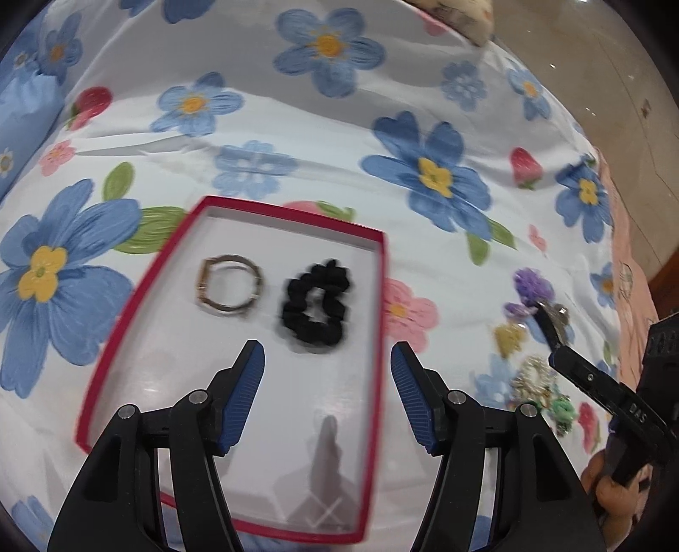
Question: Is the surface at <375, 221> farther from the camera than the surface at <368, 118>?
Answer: no

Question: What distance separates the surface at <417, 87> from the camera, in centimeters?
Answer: 35.4

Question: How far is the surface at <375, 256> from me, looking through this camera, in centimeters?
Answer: 28.4

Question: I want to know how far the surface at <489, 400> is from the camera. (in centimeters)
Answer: 21.3

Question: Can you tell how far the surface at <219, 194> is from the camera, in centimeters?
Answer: 29.6

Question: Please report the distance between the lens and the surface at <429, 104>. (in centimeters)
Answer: 37.5

